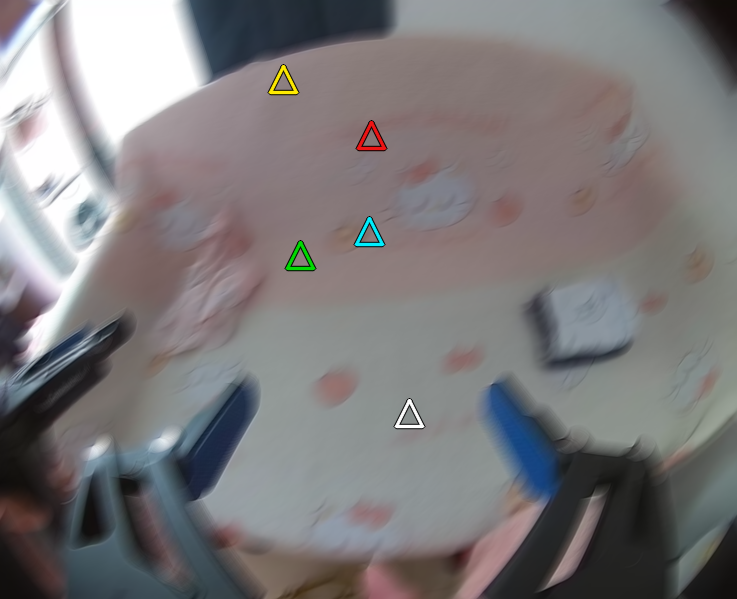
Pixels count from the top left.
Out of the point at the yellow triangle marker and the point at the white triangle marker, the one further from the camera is the point at the yellow triangle marker.
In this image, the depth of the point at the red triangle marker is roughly 440 millimeters.
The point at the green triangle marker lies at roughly 504 millimeters from the camera.
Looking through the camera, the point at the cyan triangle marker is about 514 millimeters away.
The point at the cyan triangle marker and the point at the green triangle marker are 136 millimeters apart.
